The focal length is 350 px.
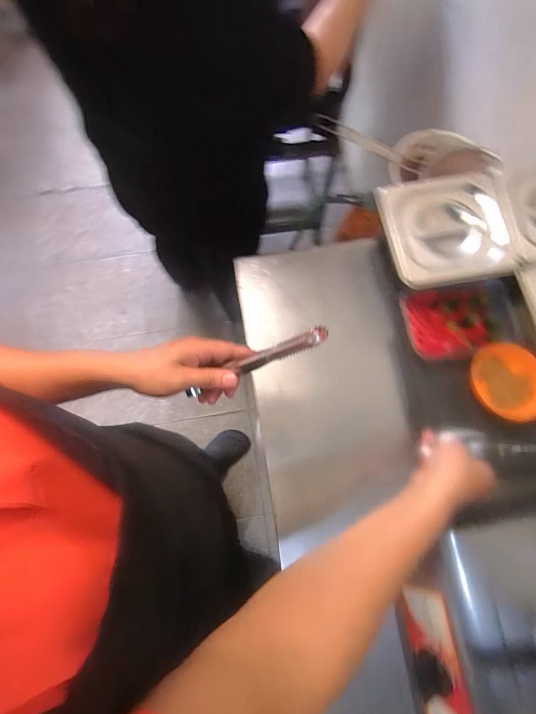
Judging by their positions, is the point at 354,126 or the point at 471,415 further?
the point at 354,126

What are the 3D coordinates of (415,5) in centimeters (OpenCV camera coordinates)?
(38.2, -91.2, 89.6)

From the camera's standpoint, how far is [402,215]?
0.529 meters

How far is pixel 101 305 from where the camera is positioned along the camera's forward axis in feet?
5.539

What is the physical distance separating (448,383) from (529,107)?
1128 mm

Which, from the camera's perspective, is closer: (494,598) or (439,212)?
(494,598)

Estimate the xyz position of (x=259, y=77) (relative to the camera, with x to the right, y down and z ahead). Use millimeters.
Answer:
(-15, -502, 620)

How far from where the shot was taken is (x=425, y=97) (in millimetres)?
1154

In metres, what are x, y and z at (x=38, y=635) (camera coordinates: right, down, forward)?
(-0.108, 0.131, 0.162)

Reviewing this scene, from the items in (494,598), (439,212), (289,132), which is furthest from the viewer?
(289,132)

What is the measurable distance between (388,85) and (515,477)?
1.263 metres

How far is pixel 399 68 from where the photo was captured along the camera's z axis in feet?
3.573

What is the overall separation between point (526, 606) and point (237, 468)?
3.642ft

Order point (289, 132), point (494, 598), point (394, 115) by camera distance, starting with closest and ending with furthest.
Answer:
1. point (494, 598)
2. point (289, 132)
3. point (394, 115)

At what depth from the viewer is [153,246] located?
1.649m

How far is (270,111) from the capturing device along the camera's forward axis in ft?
2.320

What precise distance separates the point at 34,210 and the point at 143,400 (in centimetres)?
129.5

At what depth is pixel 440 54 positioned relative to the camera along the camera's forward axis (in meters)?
1.009

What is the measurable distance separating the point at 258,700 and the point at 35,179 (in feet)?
8.296

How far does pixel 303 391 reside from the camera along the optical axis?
22.36 inches

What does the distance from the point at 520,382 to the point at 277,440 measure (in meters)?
0.375

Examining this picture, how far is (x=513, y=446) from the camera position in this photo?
1.558 ft

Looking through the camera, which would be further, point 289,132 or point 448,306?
point 289,132
